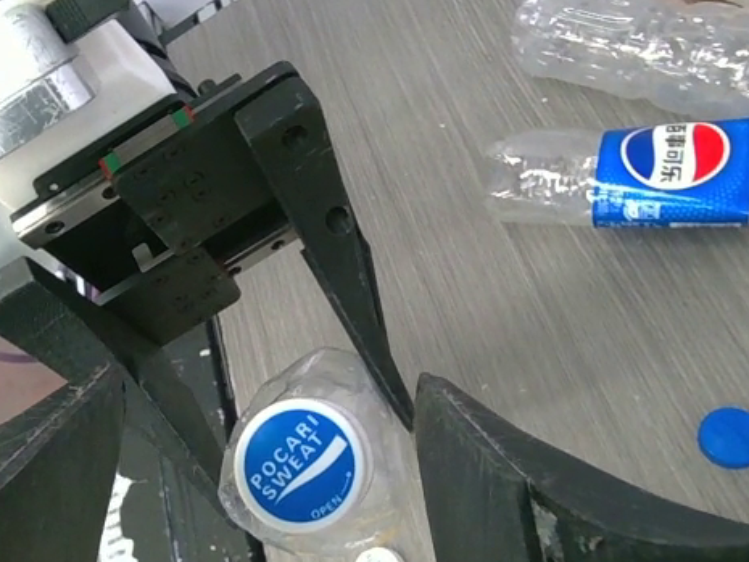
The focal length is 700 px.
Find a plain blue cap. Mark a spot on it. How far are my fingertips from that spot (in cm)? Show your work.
Where the fingertips would meet: pixel (264, 384), depth ≈ 14.9 cm
Plain blue cap: pixel (733, 438), depth ≈ 35.0 cm
Forward = object depth - fingertip depth = 35.0 - 14.9 = 20.1 cm
Right of the fingertips ≈ 23.3 cm
Down from the fingertips ≈ 5.1 cm
Straight-line distance = √(forward² + right² + down²) = √(20.1² + 23.3² + 5.1²) = 31.2 cm
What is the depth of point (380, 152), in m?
0.539
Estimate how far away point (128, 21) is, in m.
0.246
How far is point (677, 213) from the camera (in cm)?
37.0
